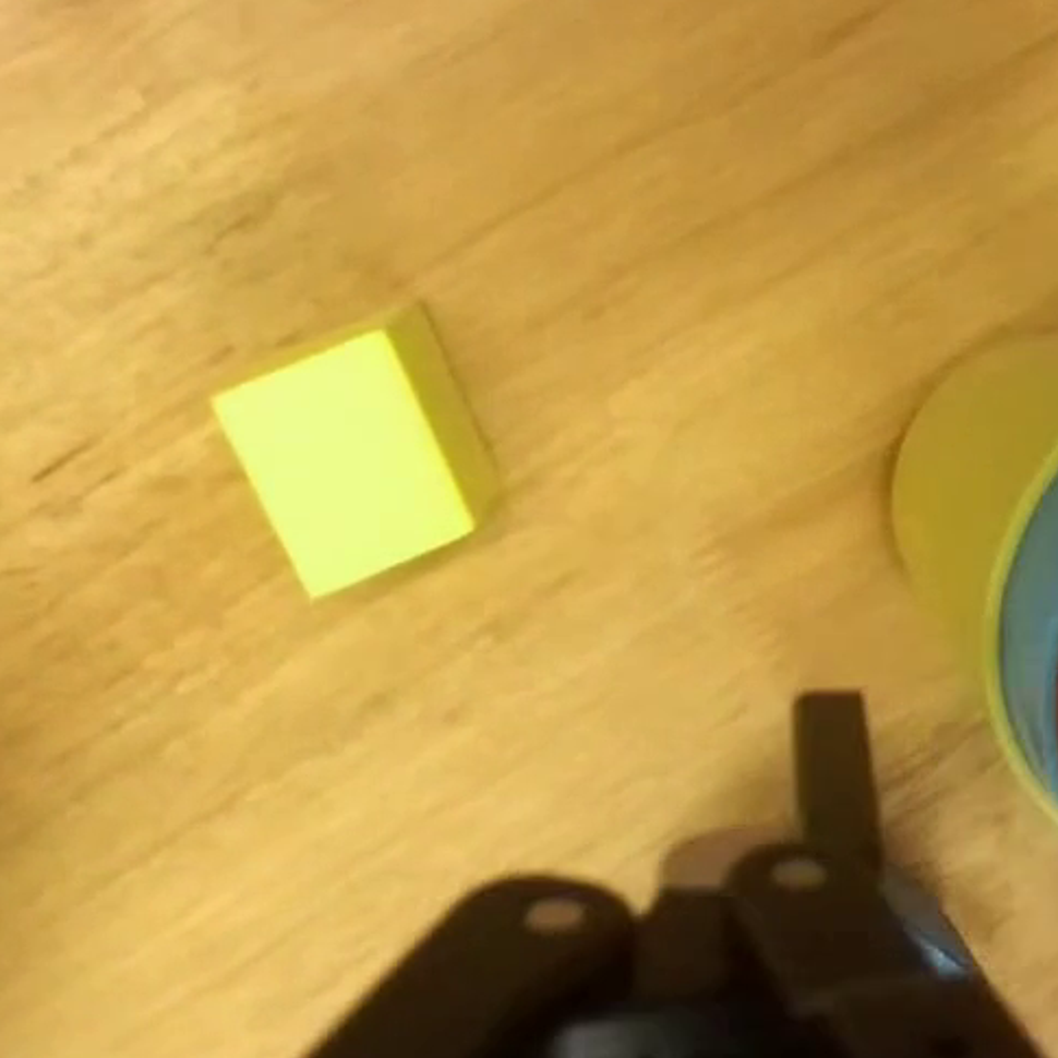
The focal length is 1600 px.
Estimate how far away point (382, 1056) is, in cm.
10.2
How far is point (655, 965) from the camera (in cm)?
12.2
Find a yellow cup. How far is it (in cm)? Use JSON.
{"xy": [1011, 411], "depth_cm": 23.2}
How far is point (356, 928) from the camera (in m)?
0.295
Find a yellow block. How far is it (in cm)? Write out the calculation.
Pixel: (352, 433)
Edge pixels: (313, 345), (408, 558)
Size in the image = sqrt((408 - 313)^2 + (558 - 345)^2) = 233 px
True size: about 3.5 cm
Depth = focal length * true size / size in the image = 1600 * 3.5 / 233 = 24.0 cm
